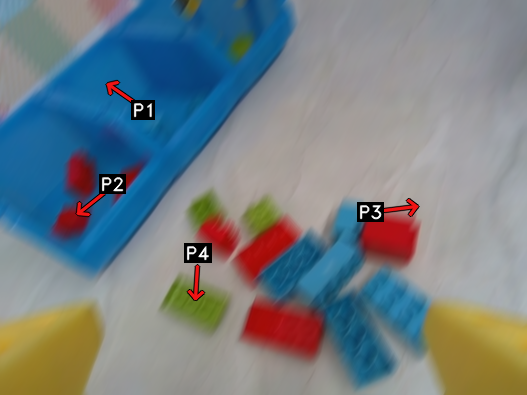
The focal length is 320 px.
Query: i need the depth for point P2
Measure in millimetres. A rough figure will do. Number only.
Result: 422
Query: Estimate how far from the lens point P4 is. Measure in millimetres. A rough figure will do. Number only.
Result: 318
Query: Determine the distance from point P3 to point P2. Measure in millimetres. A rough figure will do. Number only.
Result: 407
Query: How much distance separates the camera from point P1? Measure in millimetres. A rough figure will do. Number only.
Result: 521
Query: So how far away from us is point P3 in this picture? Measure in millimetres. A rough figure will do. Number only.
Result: 312
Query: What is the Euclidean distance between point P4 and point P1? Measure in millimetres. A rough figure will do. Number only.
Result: 394
